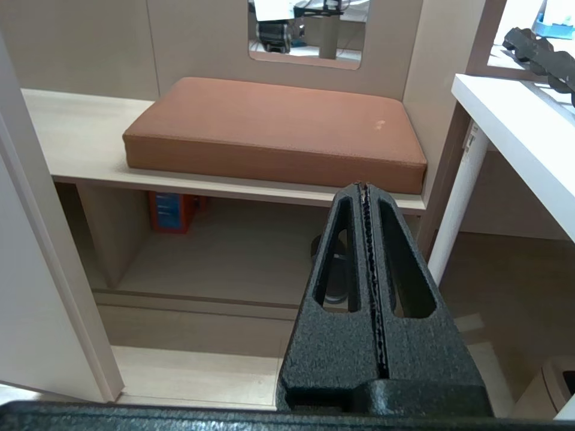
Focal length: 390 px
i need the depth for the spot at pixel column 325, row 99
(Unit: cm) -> About 110.2 cm
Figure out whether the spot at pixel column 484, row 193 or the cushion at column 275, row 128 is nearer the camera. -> The cushion at column 275, row 128
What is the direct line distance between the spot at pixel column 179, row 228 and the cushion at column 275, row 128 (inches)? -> About 20.6 in
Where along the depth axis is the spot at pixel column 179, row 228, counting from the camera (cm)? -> About 126.1 cm
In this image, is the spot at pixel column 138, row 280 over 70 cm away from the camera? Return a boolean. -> True
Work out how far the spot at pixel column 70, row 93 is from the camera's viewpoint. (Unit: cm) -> About 128.1 cm
